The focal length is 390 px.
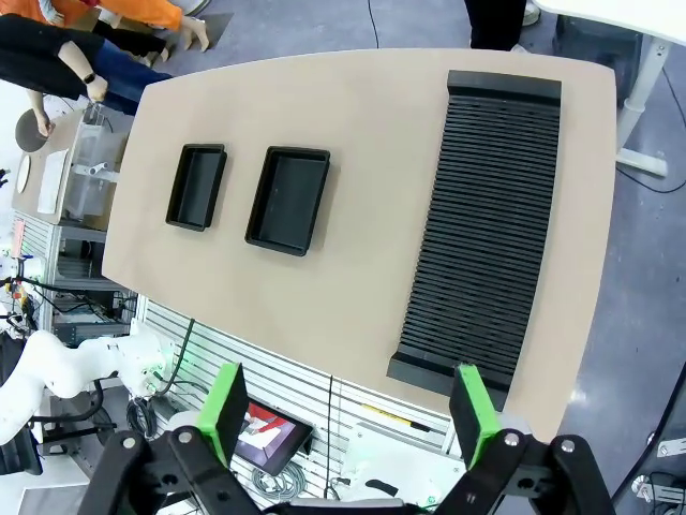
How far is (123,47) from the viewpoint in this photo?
83.01 inches

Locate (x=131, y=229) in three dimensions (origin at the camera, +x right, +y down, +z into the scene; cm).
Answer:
(-58.1, -10.7, 94.0)

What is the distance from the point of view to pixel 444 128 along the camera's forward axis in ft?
1.830

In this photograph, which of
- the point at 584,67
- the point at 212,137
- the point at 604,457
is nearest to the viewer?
the point at 584,67

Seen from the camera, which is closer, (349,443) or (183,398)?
(349,443)

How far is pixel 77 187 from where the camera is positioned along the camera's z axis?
174.5cm

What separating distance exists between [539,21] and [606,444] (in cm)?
177.3

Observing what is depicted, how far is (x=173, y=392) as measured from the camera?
101.3 centimetres

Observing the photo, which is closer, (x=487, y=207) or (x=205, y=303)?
(x=487, y=207)

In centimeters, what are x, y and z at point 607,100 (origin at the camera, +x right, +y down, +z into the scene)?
(41.3, -26.2, 45.6)

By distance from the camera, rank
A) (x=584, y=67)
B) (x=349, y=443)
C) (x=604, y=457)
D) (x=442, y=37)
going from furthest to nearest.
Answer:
(x=442, y=37) > (x=604, y=457) > (x=349, y=443) > (x=584, y=67)

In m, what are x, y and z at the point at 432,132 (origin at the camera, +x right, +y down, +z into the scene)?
(0.146, -0.221, 0.587)

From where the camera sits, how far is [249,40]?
196.3cm

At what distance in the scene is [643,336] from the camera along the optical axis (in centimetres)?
108.0

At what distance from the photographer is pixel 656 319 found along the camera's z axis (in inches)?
41.73

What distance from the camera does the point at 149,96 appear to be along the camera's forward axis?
96.1cm

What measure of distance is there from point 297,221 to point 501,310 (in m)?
0.386

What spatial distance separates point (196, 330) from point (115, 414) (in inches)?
83.26

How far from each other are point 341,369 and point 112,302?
2080 millimetres

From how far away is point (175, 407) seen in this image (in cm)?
100.9

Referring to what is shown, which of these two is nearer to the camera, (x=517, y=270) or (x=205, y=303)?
(x=517, y=270)

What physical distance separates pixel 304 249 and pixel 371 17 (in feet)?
5.069

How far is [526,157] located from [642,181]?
1.056 metres
